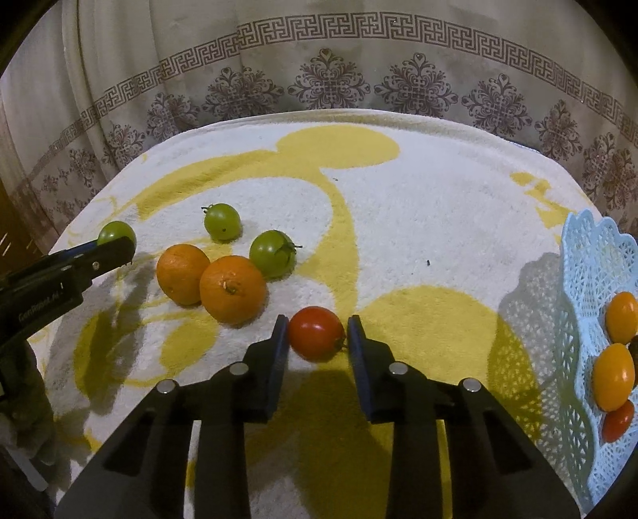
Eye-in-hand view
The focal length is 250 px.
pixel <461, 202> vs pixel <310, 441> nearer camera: pixel <310, 441>
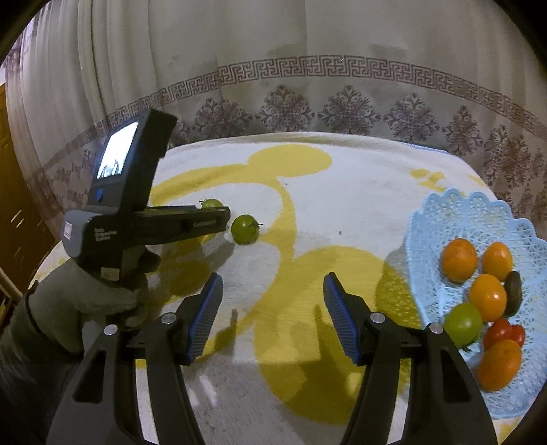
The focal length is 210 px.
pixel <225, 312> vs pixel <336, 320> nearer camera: pixel <336, 320>
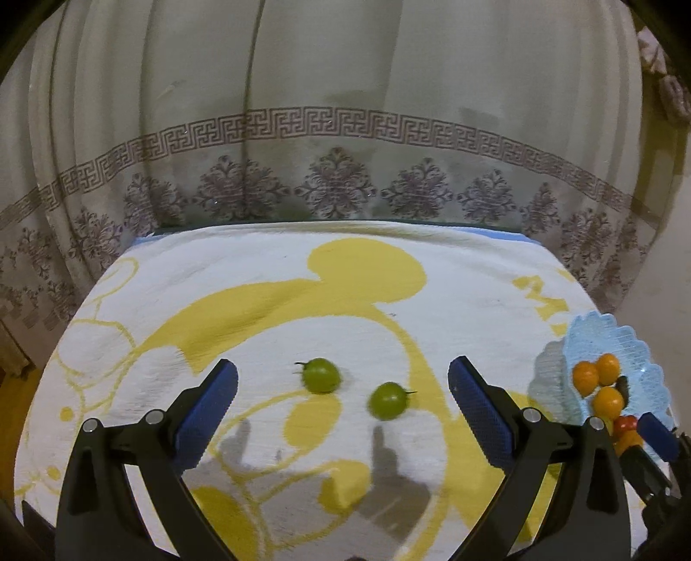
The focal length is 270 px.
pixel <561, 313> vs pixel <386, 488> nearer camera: pixel <386, 488>
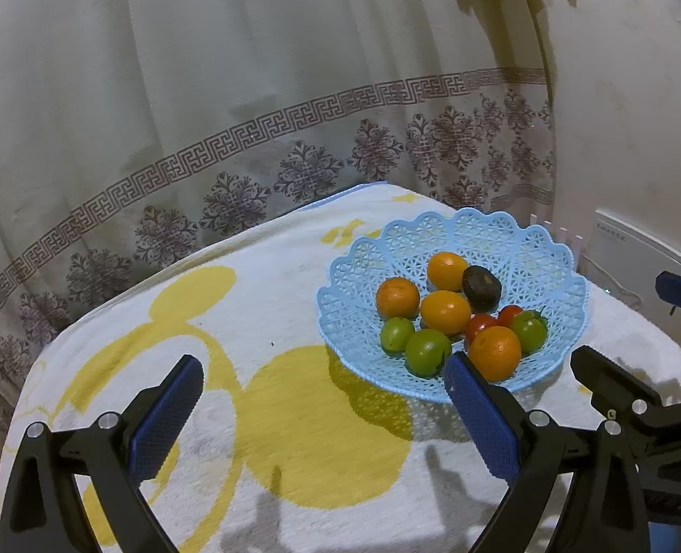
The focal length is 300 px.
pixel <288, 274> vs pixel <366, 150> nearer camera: pixel <288, 274>
